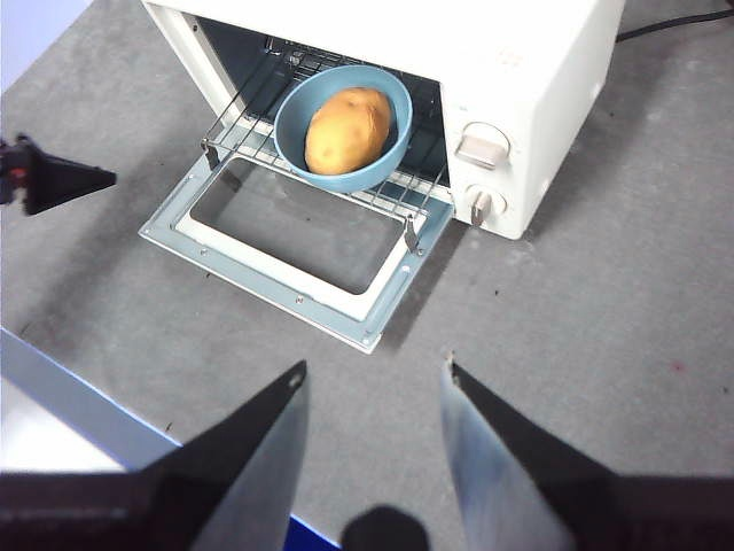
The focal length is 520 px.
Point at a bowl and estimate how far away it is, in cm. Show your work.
Location: (301, 109)
Opposite edges: (342, 66), (342, 193)
Size in the image = 193 − 66 = 127 px
True size ≈ 10.5 cm
Depth = focal length × true size / size in the image = 520 × 10.5 / 127 = 43.0 cm
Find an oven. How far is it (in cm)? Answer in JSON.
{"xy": [505, 47], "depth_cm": 34.2}
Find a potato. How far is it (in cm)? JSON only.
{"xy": [346, 129], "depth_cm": 39.9}
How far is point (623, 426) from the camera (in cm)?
41.6
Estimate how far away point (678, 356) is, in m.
0.432
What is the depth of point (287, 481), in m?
0.107
